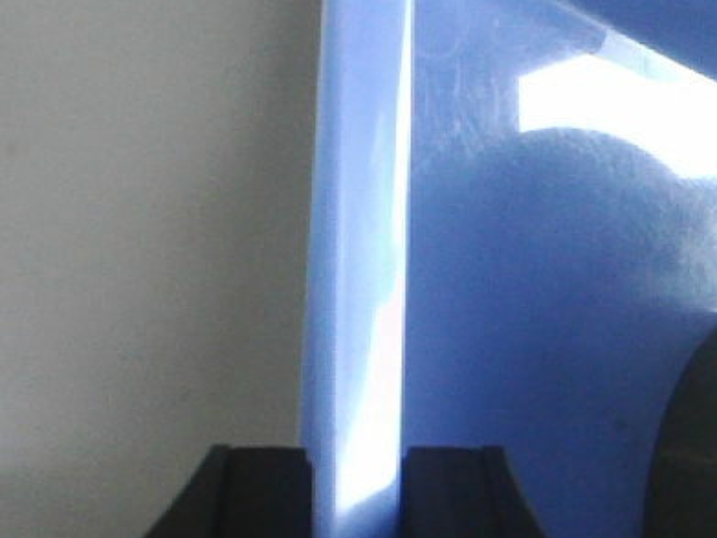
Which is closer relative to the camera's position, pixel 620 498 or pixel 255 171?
pixel 620 498

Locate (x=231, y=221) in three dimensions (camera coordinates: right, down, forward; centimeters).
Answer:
(-16.9, -6.4, 121.0)

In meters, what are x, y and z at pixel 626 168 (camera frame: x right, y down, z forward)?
(0.074, -0.028, 0.253)

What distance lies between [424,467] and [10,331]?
3.470ft

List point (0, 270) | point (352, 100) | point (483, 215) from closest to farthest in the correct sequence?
point (352, 100) → point (483, 215) → point (0, 270)

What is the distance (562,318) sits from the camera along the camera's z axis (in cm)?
23.7

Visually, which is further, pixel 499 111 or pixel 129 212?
pixel 129 212

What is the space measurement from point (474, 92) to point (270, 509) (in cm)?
14.8

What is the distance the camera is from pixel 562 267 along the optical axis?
237mm

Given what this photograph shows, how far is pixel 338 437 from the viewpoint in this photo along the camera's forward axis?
0.376 feet

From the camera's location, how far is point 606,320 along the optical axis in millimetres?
247

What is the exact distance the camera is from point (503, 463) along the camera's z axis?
106mm

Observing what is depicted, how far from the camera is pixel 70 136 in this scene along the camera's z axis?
1094 mm

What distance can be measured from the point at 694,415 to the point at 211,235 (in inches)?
39.07

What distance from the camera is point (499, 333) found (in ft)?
0.740

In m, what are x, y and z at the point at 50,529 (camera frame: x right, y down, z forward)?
(-0.374, 0.317, 1.103)

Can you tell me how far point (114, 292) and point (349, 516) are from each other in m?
1.074

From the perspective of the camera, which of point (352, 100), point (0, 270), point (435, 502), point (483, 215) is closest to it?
point (435, 502)

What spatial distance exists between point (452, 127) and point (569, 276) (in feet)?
0.175

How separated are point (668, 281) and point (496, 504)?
18.3 cm

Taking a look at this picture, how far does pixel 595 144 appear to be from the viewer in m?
0.246

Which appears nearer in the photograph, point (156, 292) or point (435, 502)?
point (435, 502)

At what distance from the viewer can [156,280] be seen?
1.166 metres
